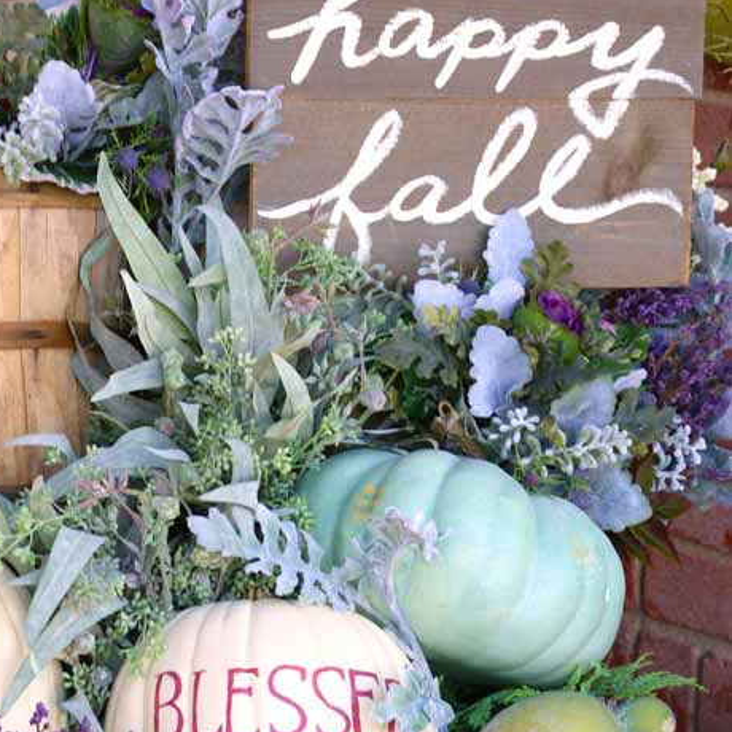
Q1. From the camera, how far is the white pumpkin at pixel <269, 700>?
A1. 1.86 m

Q2. The blue green pumpkin at pixel <482, 562> length?
A2. 0.23 m

